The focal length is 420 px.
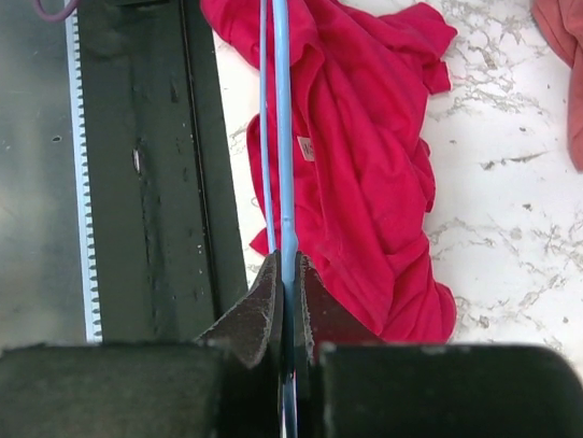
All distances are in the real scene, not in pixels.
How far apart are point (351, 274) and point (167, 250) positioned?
190mm

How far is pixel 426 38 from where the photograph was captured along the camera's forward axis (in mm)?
429

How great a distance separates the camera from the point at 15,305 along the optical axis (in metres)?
0.422

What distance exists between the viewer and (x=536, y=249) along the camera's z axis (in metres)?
0.428

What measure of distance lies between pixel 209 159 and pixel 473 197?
0.927 feet

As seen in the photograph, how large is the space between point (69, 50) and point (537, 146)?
52.3 centimetres

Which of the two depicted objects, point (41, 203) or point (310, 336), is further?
point (41, 203)

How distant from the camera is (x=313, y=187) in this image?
1.354ft

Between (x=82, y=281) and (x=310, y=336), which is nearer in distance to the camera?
(x=310, y=336)

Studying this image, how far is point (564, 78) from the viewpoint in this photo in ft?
1.492

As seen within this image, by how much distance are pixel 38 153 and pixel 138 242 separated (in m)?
0.148

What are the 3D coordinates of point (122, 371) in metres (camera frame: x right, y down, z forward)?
(-0.013, 0.012, 0.034)

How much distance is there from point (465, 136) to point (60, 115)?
0.436 m

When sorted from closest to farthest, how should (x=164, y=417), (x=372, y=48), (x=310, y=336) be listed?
1. (x=164, y=417)
2. (x=310, y=336)
3. (x=372, y=48)

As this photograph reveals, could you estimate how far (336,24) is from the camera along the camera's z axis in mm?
417

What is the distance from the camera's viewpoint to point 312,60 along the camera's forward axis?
1.312ft

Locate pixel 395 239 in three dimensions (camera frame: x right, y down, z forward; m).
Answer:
(0.095, 0.018, 0.383)

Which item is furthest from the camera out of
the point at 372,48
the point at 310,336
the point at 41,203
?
the point at 41,203

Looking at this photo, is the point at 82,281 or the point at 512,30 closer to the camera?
the point at 82,281

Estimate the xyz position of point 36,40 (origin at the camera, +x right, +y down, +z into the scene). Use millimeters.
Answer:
(-285, -200, 464)

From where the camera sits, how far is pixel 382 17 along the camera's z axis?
441 millimetres

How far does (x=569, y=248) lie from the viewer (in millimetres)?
428

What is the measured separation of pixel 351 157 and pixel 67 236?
11.76 inches
